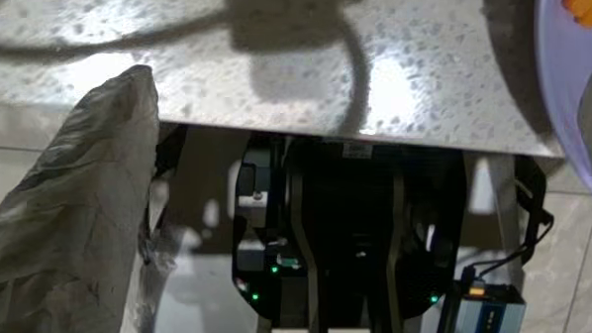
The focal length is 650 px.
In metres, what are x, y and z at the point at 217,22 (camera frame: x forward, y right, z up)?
(0.219, -0.027, 0.049)

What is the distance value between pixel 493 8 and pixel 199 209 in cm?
72.8

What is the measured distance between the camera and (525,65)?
0.233m

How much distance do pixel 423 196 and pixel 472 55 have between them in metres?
0.749

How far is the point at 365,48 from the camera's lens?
8.89 inches

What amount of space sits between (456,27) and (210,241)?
0.741 metres

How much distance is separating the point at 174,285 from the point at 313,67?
76.4 centimetres

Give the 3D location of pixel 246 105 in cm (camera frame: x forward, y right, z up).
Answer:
(23.0, -1.8, 2.2)

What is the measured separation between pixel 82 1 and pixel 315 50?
8.0 cm

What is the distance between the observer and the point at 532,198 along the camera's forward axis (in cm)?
98.7

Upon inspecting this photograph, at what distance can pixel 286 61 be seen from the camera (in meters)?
0.225

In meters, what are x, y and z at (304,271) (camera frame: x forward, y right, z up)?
(0.999, 0.013, -0.158)

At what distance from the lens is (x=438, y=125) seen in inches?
9.37

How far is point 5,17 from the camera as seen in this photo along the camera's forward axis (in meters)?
0.212

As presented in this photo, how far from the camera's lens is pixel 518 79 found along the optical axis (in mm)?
234

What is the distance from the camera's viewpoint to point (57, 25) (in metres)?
0.214

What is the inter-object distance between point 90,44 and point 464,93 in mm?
133

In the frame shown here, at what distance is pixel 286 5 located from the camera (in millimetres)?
219
